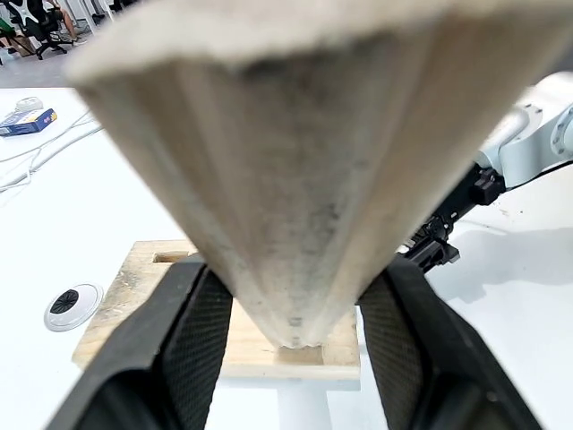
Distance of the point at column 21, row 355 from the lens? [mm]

236mm

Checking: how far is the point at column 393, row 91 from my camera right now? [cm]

3.3cm

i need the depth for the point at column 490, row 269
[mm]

280mm

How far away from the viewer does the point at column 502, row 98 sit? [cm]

3.5cm

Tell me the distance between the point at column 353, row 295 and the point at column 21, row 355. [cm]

31.6cm

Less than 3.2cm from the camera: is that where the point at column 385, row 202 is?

No

